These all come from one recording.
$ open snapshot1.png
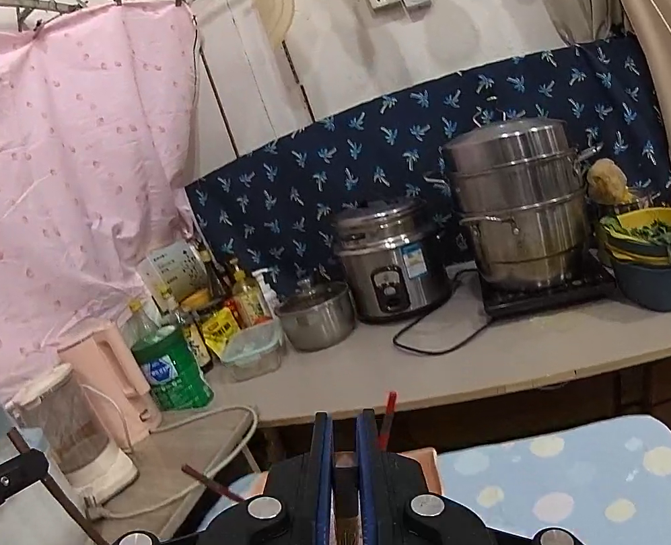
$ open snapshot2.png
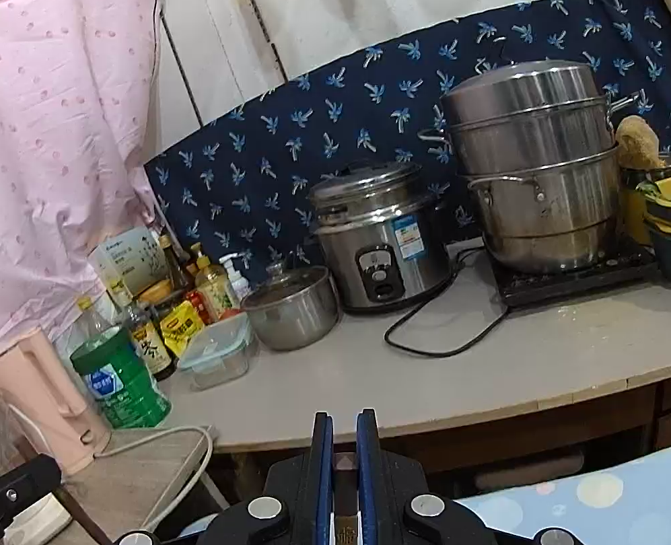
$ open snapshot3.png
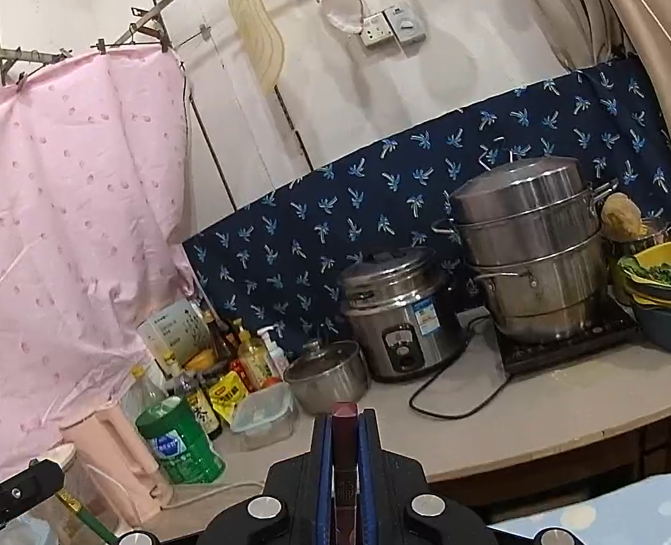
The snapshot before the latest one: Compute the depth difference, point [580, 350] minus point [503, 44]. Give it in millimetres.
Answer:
-312 mm.
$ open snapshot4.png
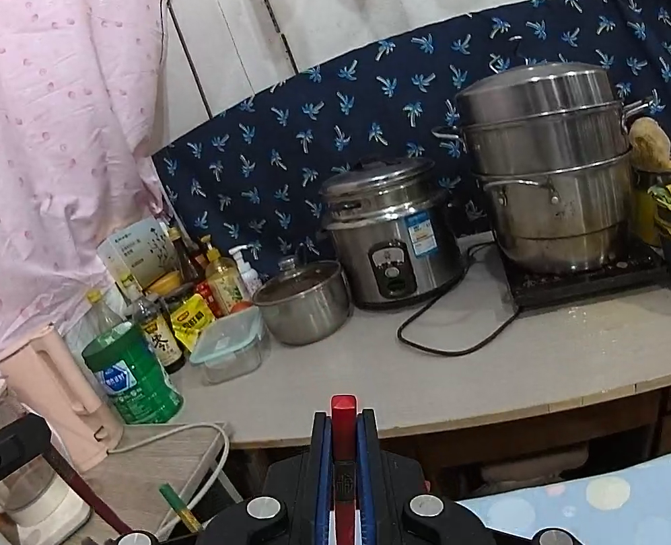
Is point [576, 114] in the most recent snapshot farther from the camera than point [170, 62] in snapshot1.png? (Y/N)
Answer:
N.
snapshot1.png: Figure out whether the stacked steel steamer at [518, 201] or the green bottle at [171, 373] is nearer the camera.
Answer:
The stacked steel steamer.
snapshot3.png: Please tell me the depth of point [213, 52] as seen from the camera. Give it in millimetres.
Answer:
1193 mm.
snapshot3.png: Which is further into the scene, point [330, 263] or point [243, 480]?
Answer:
Point [330, 263].
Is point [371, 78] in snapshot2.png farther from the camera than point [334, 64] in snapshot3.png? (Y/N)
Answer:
N.
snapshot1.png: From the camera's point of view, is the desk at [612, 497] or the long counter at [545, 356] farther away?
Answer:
The long counter.
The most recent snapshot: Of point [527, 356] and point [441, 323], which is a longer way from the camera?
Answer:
Point [441, 323].
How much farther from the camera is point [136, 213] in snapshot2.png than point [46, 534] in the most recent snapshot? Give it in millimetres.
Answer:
706 mm.
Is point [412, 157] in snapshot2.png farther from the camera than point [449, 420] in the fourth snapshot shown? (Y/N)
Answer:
Y.
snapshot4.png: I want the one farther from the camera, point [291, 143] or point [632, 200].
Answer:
Point [291, 143].
